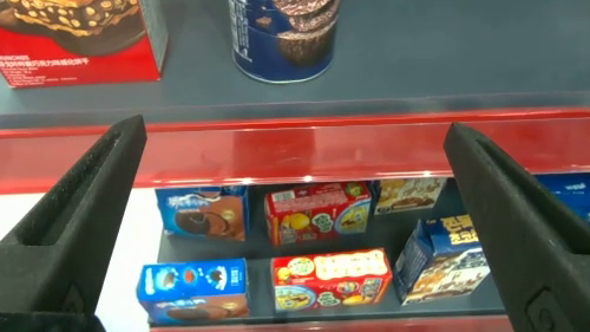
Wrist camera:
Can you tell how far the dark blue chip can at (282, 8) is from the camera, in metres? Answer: 0.195 m
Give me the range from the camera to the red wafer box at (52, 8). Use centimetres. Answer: 18.9 cm
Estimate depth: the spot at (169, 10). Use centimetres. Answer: 27.7 cm
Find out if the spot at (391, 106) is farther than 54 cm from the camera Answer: no
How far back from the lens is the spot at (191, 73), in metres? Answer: 0.234 m
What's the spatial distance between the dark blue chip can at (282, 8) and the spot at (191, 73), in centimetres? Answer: 7.3 cm
